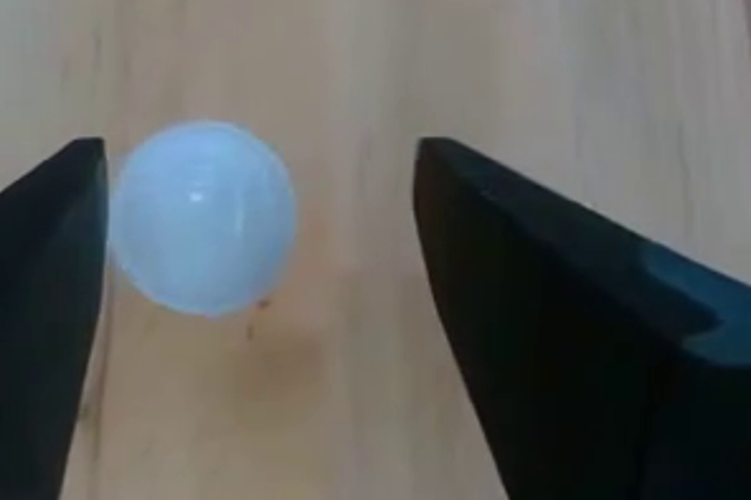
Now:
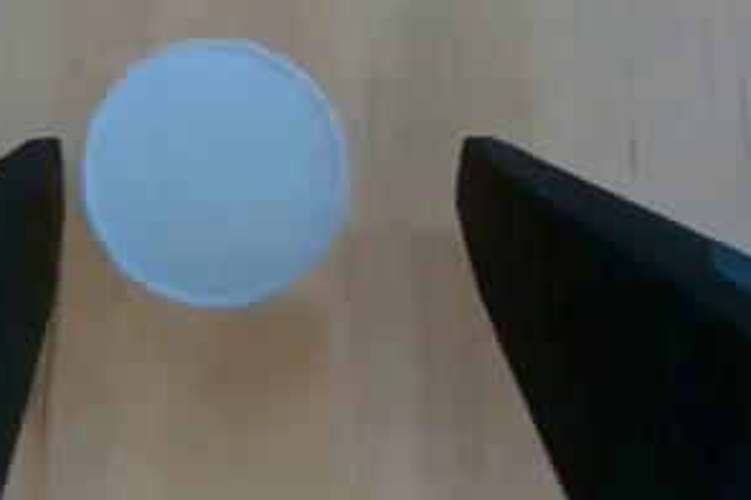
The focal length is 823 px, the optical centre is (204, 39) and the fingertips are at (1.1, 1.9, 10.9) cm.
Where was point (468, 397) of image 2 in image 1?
[447, 412]
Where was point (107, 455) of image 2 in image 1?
[148, 460]
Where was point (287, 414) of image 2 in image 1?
[296, 428]
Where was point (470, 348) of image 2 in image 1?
[448, 371]
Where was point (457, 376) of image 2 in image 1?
[438, 395]
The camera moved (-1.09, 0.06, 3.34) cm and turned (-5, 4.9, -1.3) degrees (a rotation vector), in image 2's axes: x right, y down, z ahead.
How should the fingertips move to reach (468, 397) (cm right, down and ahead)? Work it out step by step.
In image 1: (447, 412)
Lens distortion: small
Without the rotation = (447, 412) rotated by (5, -4.9, 1.3) degrees = (358, 326)
Parallax in x = 358 - 468 = -110 px
Pixels from centre = 358 - 204 = 154 px
Depth = (focal length * move right - pixels from centre * move ahead) / parallax = (823 * (-1.09) - 154 * 3.34) / (-110) = (-897.07 - 514.36) / (-110) = -1411.43 / (-110) = 12.8 cm
Right of the camera = (x - centre x) * depth / focal length = (468 - 204) * 12.8 / 823 = 4.1 cm
Down from the camera = (y - centre y) * depth / focal length = (397 - 39) * 12.8 / 823 = 5.6 cm
From the fingertips = (right, down, depth) - fingertips = (4.1, 5.6, 12.8) - (1.1, 1.9, 10.9) = (3.0, 3.7, 1.9) cm
Between the fingers? no
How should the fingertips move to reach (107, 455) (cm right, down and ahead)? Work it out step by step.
In image 1: (148, 460)
Lens distortion: small
Without the rotation = (148, 460) rotated by (5, -4.9, 1.3) degrees = (72, 374)
Parallax in y = 374 - 455 = -81 px
Pixels from centre = 374 - 39 = 335 px
Depth = (focal length * move down - pixels from centre * move ahead) / parallax = (823 * 0.06 - 335 * 3.34) / (-81) = (49.38 - 1118.9) / (-81) = -1069.52 / (-81) = 13.2 cm
Right of the camera = (x - centre x) * depth / focal length = (107 - 204) * 13.2 / 823 = -1.6 cm
Down from the camera = (y - centre y) * depth / focal length = (455 - 39) * 13.2 / 823 = 6.7 cm
From the fingertips = (right, down, depth) - fingertips = (-1.6, 6.7, 13.2) - (1.1, 1.9, 10.9) = (-2.7, 4.8, 2.3) cm
Between the fingers? no
